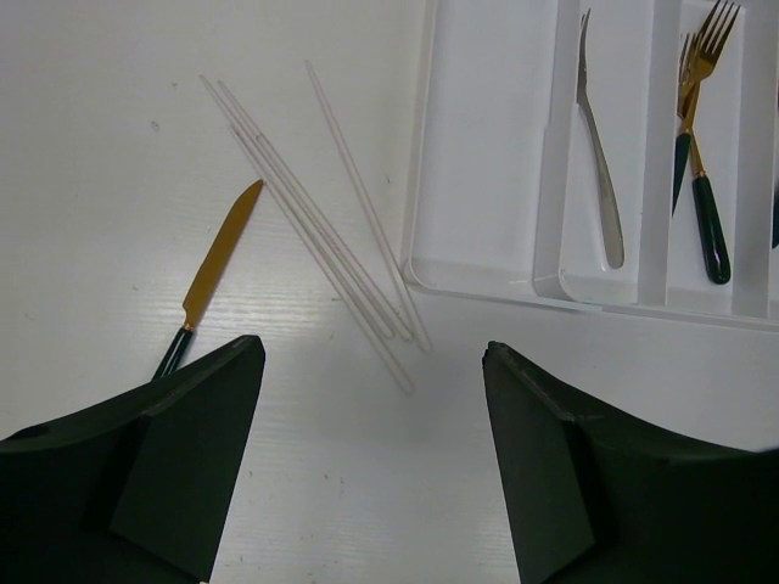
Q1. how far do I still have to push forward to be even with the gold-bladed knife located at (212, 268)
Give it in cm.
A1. 14.5 cm more.

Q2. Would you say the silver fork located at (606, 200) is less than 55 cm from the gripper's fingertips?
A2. yes

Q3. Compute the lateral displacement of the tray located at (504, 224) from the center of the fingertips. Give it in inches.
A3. 3.5 in to the right or so.

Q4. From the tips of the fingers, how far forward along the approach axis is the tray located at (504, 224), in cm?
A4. 18.6 cm along the approach axis.

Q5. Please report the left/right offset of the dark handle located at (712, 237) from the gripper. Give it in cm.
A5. Probably 25.0 cm to the right.

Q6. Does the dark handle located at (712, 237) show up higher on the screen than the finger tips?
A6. Yes.

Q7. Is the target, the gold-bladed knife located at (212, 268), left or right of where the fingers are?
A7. For the gold-bladed knife located at (212, 268), it's left.

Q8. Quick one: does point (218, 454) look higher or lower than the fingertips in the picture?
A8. Point (218, 454) is lower in the picture.

